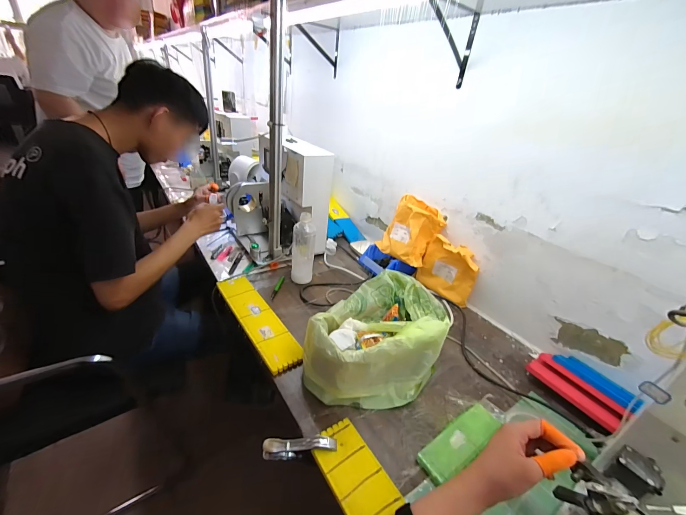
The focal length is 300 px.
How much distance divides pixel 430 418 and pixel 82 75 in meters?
1.526

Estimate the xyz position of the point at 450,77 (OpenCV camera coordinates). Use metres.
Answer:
(0.286, -0.477, 0.798)

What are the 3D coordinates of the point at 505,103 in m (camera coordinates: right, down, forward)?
(0.384, -0.363, 0.711)

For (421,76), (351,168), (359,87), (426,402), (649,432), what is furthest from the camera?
(351,168)

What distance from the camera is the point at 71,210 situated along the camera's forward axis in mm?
662

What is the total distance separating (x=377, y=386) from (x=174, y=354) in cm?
58.1

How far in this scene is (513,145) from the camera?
2.338 ft

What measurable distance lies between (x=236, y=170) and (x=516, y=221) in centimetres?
107.0

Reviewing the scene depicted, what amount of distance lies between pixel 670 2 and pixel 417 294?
25.09 inches

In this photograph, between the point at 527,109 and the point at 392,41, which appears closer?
the point at 527,109

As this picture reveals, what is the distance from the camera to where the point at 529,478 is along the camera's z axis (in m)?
0.364

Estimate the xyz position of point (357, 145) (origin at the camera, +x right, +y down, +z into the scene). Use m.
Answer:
(0.056, -0.440, 1.178)

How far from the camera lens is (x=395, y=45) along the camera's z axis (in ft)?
3.058

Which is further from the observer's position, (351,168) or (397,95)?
(351,168)

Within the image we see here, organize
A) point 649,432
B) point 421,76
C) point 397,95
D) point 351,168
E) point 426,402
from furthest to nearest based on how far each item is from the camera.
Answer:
point 351,168 > point 397,95 > point 421,76 > point 426,402 > point 649,432

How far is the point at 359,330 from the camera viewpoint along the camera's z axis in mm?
634

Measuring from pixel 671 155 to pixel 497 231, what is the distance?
326 millimetres

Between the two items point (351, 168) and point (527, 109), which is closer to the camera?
point (527, 109)

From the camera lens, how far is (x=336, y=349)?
53.3 centimetres

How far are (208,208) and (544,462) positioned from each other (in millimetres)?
904

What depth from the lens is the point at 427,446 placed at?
1.659ft

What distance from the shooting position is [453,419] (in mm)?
560

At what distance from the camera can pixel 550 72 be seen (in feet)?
2.063
